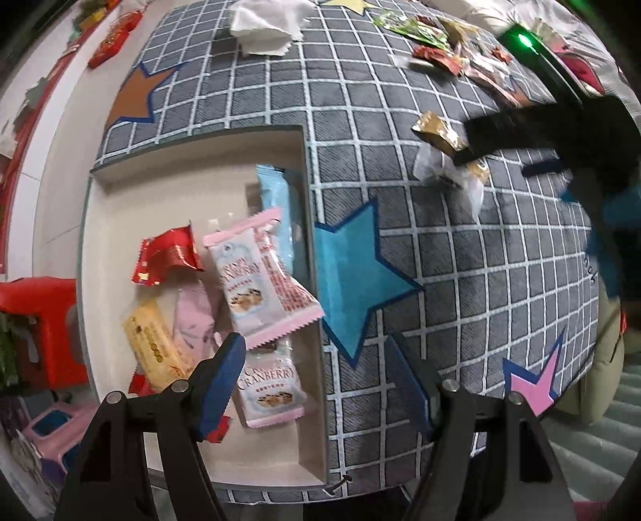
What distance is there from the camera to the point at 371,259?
19.7 centimetres

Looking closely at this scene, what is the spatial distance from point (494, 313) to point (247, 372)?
0.785ft

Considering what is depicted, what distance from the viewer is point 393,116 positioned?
0.683 ft

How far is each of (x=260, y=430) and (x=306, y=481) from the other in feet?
0.207

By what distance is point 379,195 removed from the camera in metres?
0.202

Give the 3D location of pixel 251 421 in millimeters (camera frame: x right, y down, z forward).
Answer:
(-51, 118, 167)

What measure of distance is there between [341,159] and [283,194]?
6.6cm

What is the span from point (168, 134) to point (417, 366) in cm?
28.2

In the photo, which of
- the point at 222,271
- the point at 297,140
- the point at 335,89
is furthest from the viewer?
the point at 335,89

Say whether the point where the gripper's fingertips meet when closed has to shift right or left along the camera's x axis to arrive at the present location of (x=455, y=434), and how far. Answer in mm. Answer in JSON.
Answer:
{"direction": "right", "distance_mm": 39}

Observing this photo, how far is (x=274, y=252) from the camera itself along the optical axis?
0.149m

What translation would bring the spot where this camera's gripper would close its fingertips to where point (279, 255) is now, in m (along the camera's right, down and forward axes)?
(-0.022, -0.046, 0.020)

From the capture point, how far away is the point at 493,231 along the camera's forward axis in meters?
0.209

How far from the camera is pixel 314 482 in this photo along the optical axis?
0.510ft

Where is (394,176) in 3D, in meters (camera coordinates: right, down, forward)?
(0.071, -0.088, 0.203)

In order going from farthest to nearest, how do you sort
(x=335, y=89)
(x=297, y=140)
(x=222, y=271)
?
(x=335, y=89), (x=297, y=140), (x=222, y=271)

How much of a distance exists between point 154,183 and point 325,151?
16.4cm

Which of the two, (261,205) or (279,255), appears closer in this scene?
(279,255)

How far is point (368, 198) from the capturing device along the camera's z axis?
0.659 feet

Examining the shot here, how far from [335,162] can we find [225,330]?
0.546ft

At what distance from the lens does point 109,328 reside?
17.5cm

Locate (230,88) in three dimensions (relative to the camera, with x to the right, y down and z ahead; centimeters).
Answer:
(-9.1, -19.8, 19.9)

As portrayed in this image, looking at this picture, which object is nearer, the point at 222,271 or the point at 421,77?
the point at 222,271

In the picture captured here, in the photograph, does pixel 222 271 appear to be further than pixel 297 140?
No

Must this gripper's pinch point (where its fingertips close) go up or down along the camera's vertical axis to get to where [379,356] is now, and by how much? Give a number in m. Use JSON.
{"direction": "down", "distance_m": 0.035}

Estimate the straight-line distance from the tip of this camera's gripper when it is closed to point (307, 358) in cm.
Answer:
5.6

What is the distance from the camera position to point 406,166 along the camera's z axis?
0.204 meters
